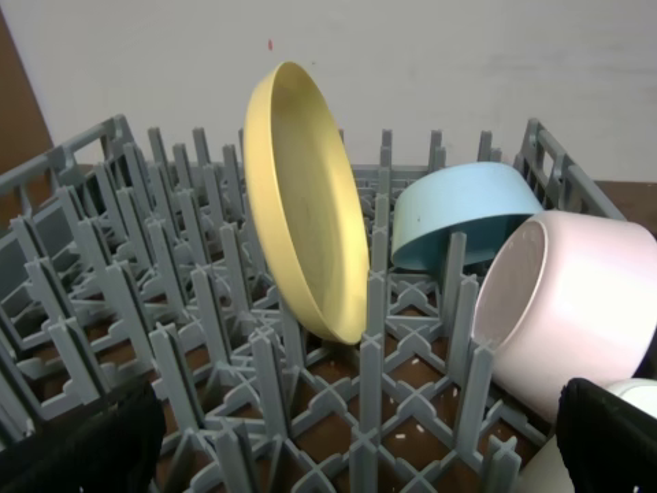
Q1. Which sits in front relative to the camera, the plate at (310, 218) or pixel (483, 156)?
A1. plate at (310, 218)

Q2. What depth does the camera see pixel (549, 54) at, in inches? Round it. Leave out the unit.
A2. 20

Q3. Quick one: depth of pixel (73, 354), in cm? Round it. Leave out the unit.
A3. 24

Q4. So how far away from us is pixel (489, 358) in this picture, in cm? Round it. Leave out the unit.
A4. 21

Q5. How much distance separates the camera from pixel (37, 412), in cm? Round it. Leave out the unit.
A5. 29

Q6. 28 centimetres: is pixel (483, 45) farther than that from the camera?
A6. yep

